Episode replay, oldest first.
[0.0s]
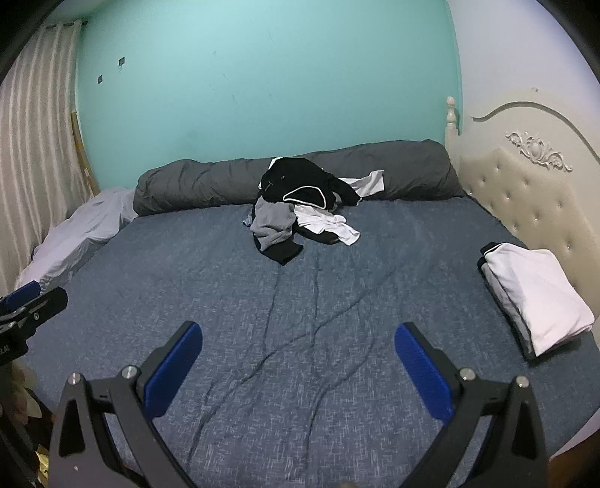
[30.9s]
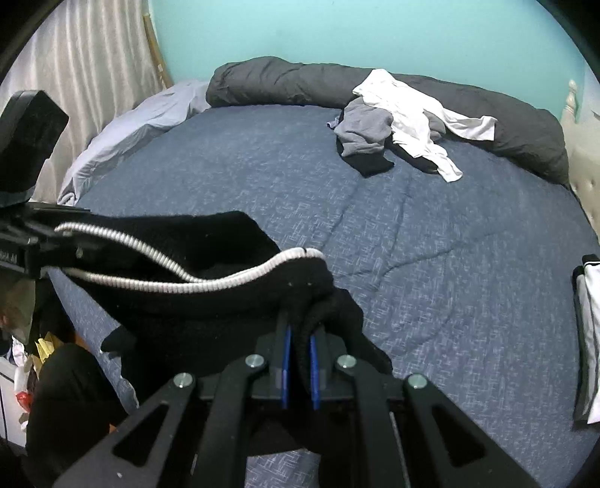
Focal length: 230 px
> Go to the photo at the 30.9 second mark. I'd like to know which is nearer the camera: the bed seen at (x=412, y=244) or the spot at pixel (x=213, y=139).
bed seen at (x=412, y=244)
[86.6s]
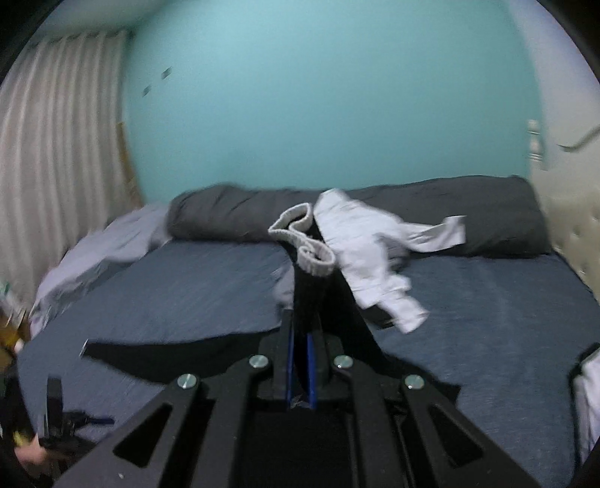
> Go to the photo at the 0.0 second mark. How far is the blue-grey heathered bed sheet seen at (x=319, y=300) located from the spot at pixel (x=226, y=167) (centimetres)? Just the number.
92.9
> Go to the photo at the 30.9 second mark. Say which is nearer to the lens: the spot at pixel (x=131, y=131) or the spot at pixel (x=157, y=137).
spot at pixel (x=131, y=131)
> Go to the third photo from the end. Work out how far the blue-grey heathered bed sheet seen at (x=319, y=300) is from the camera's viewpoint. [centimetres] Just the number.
57.8
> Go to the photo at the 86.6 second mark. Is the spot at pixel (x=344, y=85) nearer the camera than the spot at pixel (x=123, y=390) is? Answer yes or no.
no
